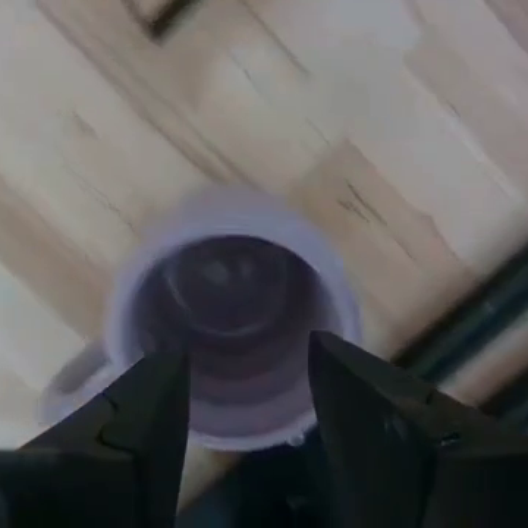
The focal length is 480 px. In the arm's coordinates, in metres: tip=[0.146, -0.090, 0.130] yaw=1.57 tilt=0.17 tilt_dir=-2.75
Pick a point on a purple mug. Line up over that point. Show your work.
Purple mug: pixel (233, 283)
Spot straight below the gripper: (242, 253)
Gap right in the image ≈ -0.004 m
Gap up in the image ≈ -0.015 m
Image right, in the arm's axes = (cos(yaw), sin(yaw)) = (cos(1.57), sin(1.57)) = (0.001, 1.000)
Image up, in the arm's axes = (-sin(yaw), cos(yaw)) = (-1.000, 0.001)
Move = gap right * image right + gap up * image up = -0.004 * (0.001, 1.000) + (-0.015) * (-1.000, 0.001) = (0.015, -0.004) m
Target = tip + move = (0.146, -0.090) + (0.015, -0.004) = (0.161, -0.094) m
Length of the move = sqrt(0.015^2 + (-0.004)^2) = 0.016 m
Lined up to begin with (within 0.02 m)? 0.016 < 0.02, so yes
